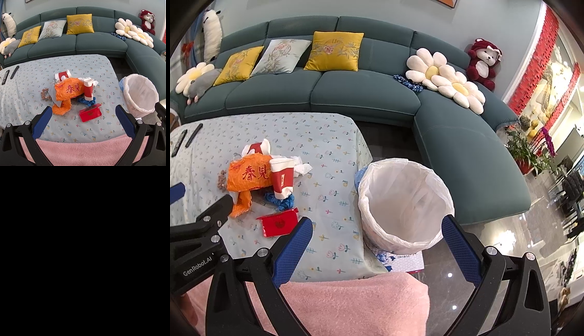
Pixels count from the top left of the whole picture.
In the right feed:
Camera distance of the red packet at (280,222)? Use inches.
About 11.6 inches
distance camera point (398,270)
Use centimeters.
About 50.5 centimeters
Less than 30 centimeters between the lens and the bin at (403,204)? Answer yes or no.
No
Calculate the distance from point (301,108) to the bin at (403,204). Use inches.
About 32.2 inches
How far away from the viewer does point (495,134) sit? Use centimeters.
About 95.1 centimeters
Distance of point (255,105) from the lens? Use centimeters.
About 73.6 centimeters
